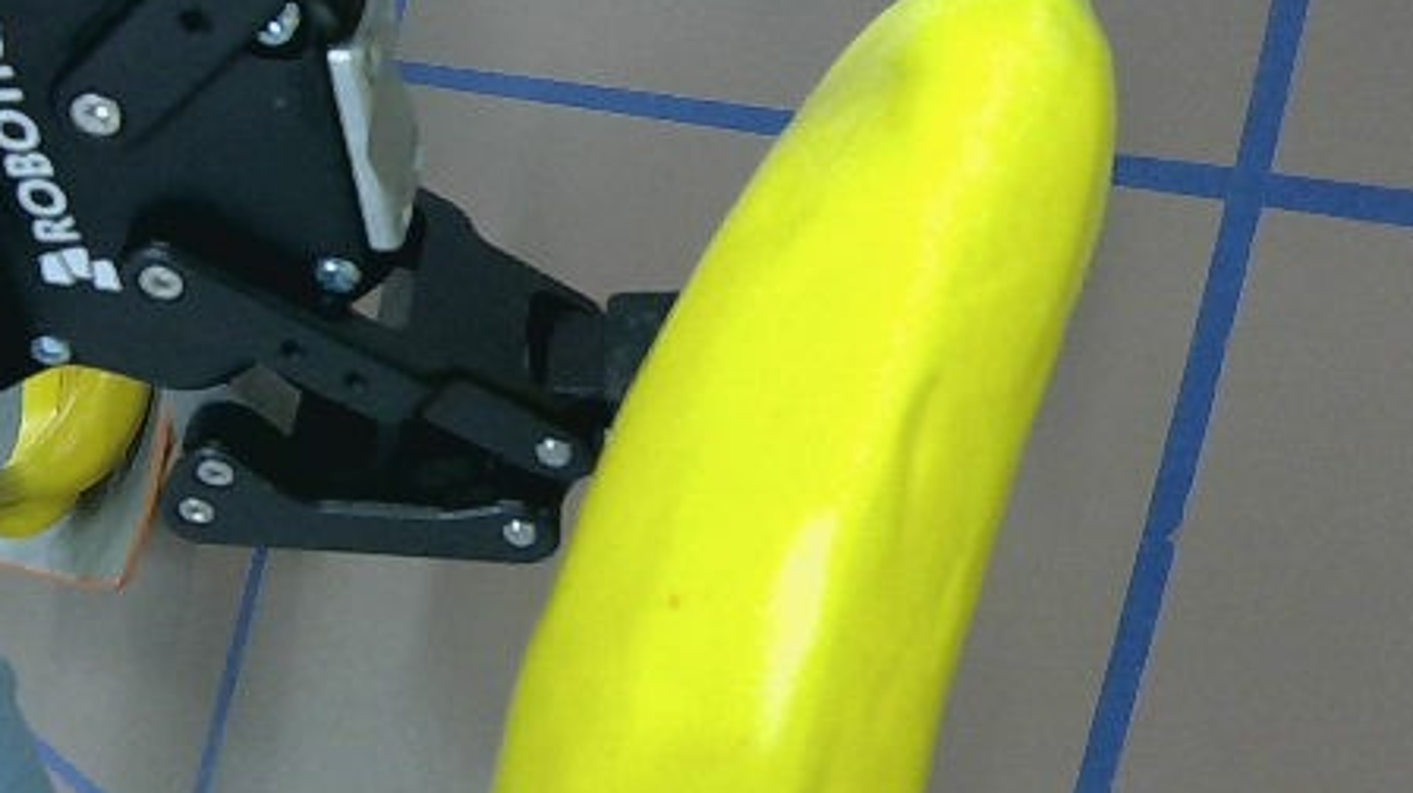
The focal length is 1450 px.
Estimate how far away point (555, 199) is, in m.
0.609
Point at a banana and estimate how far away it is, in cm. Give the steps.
Pixel: (750, 637)
Opposite edges: (608, 452), (986, 560)
Apparent span = √((986 − 608)² + (560 − 452)²) = 393 px
Actual span ≈ 3.6 cm
Depth = focal length × actual span / apparent span = 1450 × 3.6 / 393 = 13.3 cm
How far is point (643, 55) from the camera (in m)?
0.589
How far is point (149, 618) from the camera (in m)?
0.758
